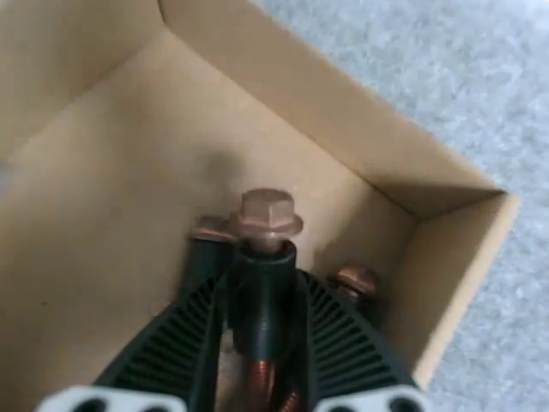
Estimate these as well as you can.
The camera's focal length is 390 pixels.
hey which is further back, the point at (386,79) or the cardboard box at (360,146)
The point at (386,79).

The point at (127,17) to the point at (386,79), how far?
12.2 cm.

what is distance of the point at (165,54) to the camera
16.8 cm.

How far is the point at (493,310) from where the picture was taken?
17.3 cm.

